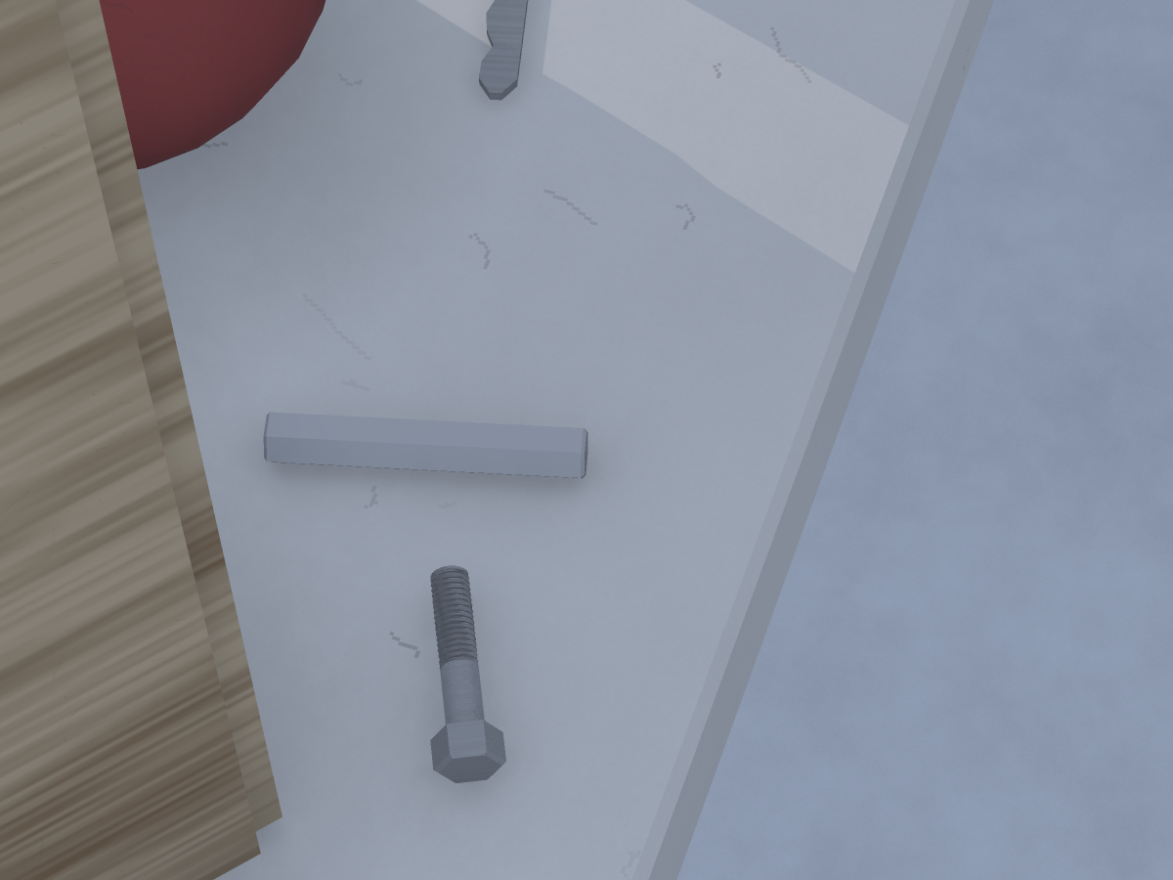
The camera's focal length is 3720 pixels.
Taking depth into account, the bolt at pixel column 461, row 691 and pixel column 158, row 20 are 0.11 m apart.
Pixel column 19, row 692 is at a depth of 0.47 m.
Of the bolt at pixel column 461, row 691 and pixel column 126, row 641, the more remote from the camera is the bolt at pixel column 461, row 691.
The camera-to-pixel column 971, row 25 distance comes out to 0.64 m.
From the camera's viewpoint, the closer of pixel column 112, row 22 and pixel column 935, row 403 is pixel column 112, row 22.
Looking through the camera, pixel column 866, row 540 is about 1.64 m away.
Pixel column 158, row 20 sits 0.56 m from the camera.
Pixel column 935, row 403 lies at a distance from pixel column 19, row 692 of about 1.22 m.
